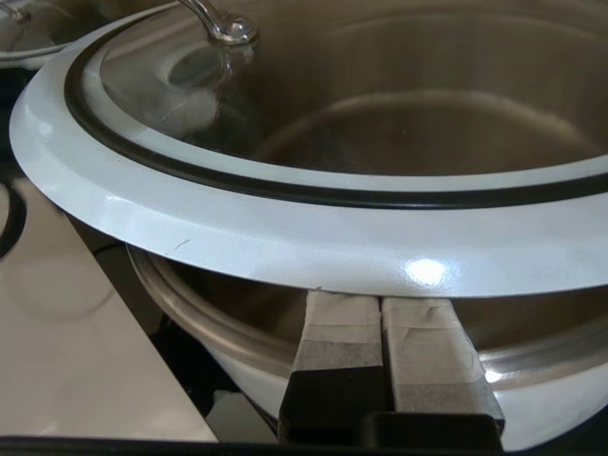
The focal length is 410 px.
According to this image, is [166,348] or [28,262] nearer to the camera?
[166,348]

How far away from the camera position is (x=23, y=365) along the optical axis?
315mm

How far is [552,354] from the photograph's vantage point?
0.115 meters

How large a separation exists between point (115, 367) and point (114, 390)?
0.018 m

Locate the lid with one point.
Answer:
(375, 247)

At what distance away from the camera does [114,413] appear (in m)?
0.269

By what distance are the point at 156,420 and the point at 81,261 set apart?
7.38 inches

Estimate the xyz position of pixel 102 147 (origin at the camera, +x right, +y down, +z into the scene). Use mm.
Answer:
(-62, -25, 132)

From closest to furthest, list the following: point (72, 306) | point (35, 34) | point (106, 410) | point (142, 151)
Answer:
point (142, 151), point (106, 410), point (72, 306), point (35, 34)

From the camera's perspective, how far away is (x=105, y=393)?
0.924ft

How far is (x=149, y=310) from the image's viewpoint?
0.328m

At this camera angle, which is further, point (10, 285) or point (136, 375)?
point (10, 285)

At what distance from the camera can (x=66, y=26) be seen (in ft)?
1.710

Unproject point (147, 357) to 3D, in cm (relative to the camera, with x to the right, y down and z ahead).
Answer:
(-10.9, 9.1, 29.5)

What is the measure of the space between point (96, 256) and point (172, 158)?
0.303 metres

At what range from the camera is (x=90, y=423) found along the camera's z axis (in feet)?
0.880

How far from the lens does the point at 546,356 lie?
0.115 m

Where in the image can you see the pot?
(565, 393)

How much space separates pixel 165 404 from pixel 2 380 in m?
0.134
